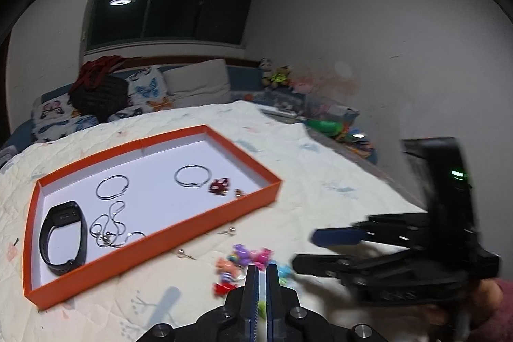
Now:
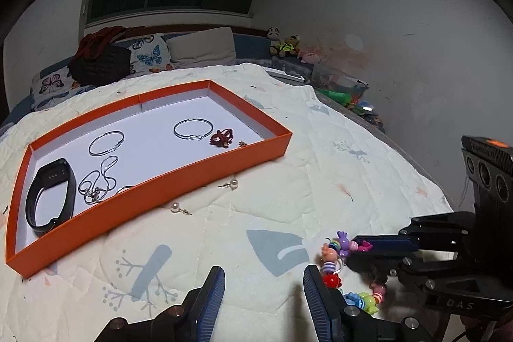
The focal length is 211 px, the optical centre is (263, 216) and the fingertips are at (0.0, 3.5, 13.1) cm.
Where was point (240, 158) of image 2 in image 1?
[237, 207]
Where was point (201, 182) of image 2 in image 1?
[202, 230]
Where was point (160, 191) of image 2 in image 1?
[168, 240]
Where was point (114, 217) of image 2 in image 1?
[127, 262]
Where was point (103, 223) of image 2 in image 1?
[117, 267]
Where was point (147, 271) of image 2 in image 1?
[159, 309]
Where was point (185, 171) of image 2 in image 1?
[189, 222]
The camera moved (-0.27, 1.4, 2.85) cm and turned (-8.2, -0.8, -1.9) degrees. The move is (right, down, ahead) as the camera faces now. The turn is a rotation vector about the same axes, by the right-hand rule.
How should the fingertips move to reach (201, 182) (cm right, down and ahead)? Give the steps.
Match in image 1: (202, 230)
Lens distortion: too large to triangulate
Depth ≈ 19.5 cm
Right of the camera ≈ -6.0 cm
Down from the camera ≈ -3.3 cm
From the fingertips = (right, down, depth) − fingertips = (-6.0, -3.3, 19.5) − (0.0, 3.5, 13.1) = (-6.0, -6.8, 6.4) cm
Would the fingertips close on that exact spot? no
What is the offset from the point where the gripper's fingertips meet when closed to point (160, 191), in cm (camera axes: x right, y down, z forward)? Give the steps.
Match in image 1: (168, 240)
Lens distortion: too large to triangulate
Depth ≈ 16.6 cm
Right of the camera ≈ -8.9 cm
Down from the camera ≈ -2.2 cm
From the fingertips = (right, down, depth) − fingertips = (-8.9, -2.2, 16.6) − (0.0, 3.5, 13.1) = (-8.9, -5.7, 3.5) cm
Would the fingertips close on that exact spot? no
